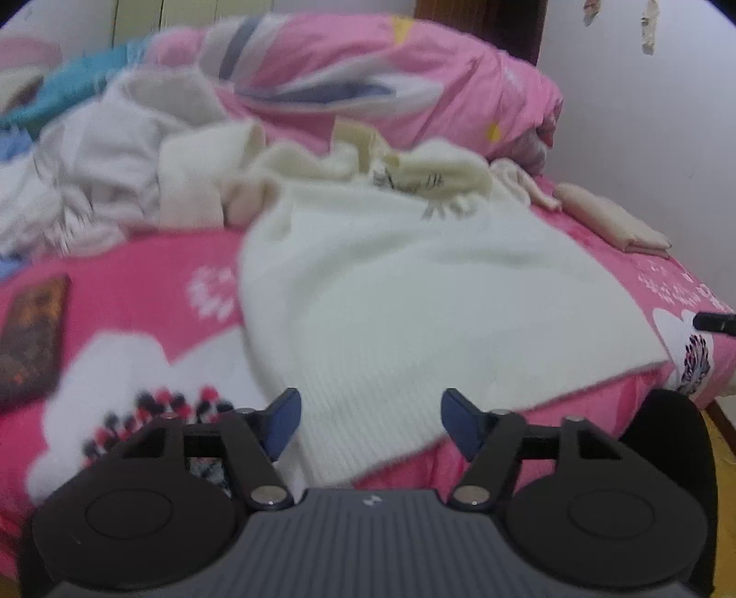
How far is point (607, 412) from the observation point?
8.91 inches

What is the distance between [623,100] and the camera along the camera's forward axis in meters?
1.035

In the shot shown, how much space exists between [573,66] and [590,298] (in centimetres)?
184.2

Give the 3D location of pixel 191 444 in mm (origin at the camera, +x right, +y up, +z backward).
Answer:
(-50, -35, -82)

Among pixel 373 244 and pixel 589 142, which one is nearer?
pixel 373 244

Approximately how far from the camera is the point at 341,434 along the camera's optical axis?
6.79 inches

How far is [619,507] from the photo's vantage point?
1.81 inches

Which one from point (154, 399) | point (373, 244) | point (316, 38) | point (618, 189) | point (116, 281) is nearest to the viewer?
point (154, 399)

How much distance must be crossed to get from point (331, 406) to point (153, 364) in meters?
0.119

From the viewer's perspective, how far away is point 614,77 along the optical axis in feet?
3.399

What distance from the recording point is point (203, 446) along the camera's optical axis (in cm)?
8.3

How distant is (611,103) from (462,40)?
1.158m

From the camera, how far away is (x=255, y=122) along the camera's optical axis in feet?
1.223

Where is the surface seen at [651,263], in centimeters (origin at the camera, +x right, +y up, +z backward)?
(53.0, 10.1, -48.2)

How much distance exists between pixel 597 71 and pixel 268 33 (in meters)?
1.702

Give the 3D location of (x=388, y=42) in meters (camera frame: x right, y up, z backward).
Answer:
(0.031, 0.479, -0.456)

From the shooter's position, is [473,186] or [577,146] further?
[577,146]

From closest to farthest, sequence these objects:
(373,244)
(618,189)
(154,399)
1. (154,399)
2. (373,244)
3. (618,189)

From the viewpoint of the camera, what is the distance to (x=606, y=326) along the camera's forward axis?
0.279m

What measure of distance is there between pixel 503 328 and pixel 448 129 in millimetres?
432

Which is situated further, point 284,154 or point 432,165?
point 432,165

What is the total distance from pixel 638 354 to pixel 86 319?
1.599 feet

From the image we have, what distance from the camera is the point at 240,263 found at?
0.264m
